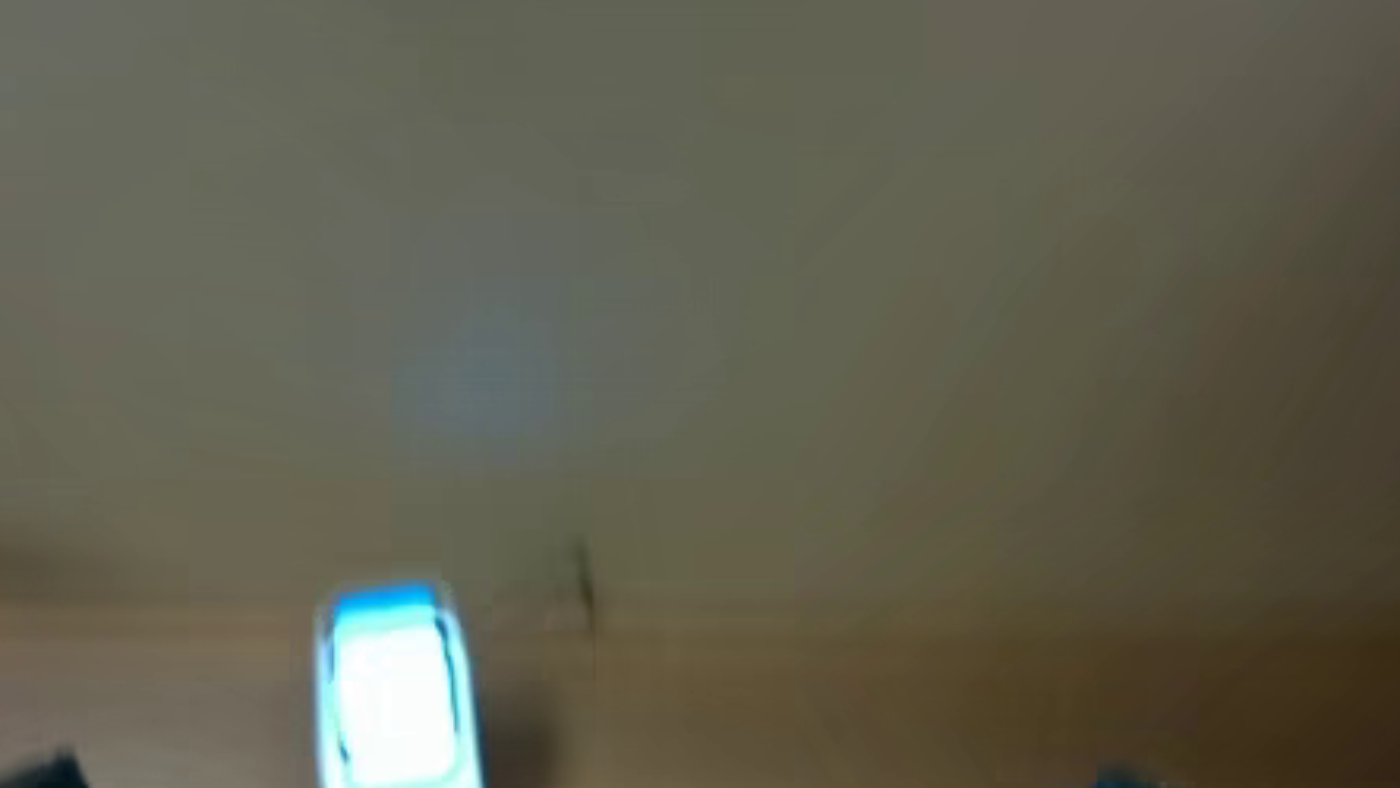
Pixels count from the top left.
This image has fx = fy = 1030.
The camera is 54.0 centimetres above the table.
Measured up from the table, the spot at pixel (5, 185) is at 35.7 centimetres.
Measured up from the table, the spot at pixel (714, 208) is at 31.2 centimetres.
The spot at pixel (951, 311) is 24.3 centimetres above the table.
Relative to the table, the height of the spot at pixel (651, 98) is 37.4 centimetres.
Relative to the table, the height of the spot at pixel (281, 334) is 24.9 centimetres.
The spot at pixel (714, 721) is 0.0 centimetres above the table.
